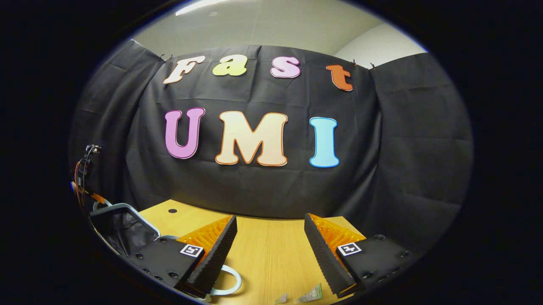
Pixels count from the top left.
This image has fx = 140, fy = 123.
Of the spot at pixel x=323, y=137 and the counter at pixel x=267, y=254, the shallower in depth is the counter at pixel x=267, y=254.
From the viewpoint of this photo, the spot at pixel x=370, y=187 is 730 millimeters away.
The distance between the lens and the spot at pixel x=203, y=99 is 622 millimeters.
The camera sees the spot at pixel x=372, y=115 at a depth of 699 millimeters.
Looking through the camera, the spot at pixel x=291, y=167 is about 673 millimeters away.
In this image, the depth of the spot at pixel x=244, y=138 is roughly 649 millimeters.
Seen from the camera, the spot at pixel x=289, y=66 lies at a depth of 688 millimeters.
